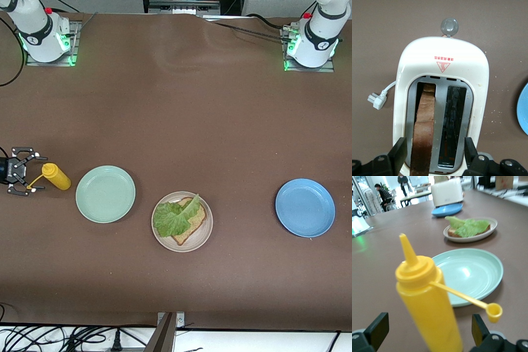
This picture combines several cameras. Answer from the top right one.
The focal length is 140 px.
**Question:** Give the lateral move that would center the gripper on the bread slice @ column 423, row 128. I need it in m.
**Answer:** 0.010 left

